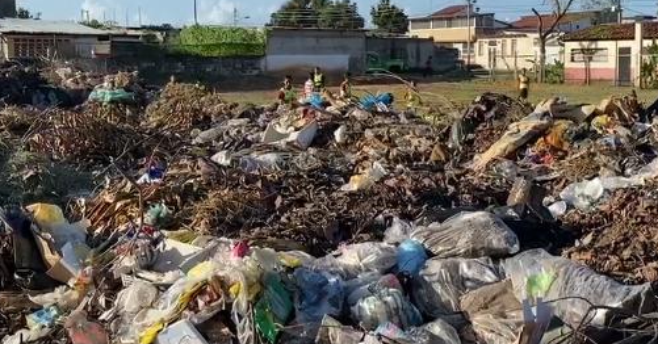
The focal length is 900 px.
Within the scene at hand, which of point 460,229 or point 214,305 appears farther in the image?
point 460,229

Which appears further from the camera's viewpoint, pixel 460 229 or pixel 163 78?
pixel 163 78

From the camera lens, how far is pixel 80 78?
846 inches

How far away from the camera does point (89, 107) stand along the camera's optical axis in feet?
45.4

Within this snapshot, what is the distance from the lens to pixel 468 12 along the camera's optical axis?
55942 mm

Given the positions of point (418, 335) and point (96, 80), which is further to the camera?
point (96, 80)

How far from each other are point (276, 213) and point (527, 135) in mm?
3932

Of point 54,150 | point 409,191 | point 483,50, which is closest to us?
point 409,191

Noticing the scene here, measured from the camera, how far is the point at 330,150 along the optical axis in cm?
1061

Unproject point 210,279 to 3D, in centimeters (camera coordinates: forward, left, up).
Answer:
(472, 61, -55)

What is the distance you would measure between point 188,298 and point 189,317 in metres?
0.17

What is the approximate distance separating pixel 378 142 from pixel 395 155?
904mm

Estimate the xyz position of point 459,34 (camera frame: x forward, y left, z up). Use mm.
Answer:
(62293, -9065, 9566)

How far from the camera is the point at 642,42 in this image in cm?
3513

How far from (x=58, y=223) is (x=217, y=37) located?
36.4 m

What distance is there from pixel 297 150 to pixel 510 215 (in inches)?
186

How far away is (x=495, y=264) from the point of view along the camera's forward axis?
5.27 metres

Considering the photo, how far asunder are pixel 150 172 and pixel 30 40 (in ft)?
95.1

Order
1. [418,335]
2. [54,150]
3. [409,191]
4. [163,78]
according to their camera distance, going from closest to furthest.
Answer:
[418,335] → [409,191] → [54,150] → [163,78]

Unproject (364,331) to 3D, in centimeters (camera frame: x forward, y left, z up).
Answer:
(442, -17, -78)

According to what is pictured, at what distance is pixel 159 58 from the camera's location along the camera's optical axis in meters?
37.8

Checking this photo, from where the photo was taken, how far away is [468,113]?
453 inches

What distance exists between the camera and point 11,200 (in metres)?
7.84
